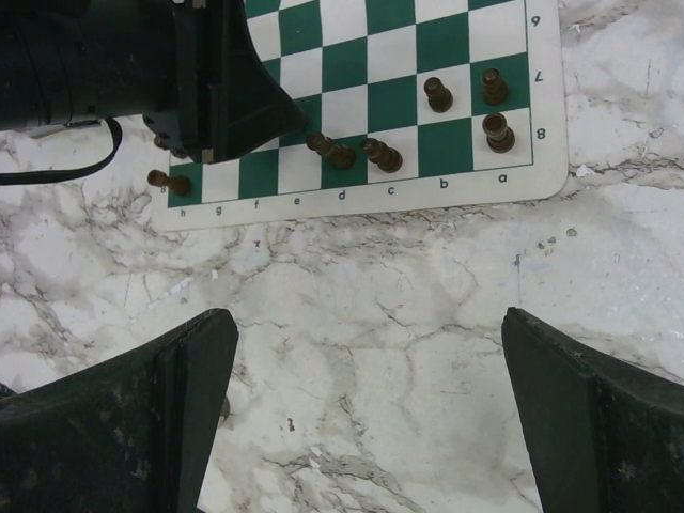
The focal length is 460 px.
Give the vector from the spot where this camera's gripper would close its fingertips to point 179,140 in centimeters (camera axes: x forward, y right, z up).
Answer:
(11.3, -9.7, 8.3)

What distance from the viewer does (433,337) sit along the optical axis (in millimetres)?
296

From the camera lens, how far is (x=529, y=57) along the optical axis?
0.284 meters

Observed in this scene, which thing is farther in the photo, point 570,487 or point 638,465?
point 570,487

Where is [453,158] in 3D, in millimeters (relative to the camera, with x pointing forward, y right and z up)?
(300, 74, 64)

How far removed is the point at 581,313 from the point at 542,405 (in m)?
0.176

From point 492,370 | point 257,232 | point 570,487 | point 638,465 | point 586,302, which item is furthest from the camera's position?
point 257,232

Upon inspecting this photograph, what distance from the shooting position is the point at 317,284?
0.338 metres

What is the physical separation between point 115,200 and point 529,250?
1.191ft

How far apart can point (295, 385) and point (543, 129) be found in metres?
0.241

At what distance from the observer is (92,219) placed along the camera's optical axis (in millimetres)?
452

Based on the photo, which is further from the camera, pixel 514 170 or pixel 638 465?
pixel 514 170

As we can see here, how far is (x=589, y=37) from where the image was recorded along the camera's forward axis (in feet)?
0.884

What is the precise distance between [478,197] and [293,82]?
6.79 inches

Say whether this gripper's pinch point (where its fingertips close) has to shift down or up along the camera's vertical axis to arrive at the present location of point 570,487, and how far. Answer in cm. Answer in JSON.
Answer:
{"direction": "down", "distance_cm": 2.8}

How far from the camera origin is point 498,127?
0.260 metres

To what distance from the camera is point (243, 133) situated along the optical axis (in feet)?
0.978

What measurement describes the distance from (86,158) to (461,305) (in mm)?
384

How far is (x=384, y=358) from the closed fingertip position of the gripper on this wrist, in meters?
0.170

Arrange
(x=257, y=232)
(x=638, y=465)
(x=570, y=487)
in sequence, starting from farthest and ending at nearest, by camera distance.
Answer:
(x=257, y=232)
(x=570, y=487)
(x=638, y=465)

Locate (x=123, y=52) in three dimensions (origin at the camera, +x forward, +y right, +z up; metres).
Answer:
(0.224, -0.101, 0.095)

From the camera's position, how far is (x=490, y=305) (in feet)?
0.926

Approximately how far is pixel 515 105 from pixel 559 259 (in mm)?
101

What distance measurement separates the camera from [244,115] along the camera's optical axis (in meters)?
0.292

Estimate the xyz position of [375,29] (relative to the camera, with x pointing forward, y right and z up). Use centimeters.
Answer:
(33.5, 2.5, 16.4)

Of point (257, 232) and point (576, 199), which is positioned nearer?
point (576, 199)

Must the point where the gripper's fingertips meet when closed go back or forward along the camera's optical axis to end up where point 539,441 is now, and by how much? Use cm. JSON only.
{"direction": "back", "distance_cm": 3.8}
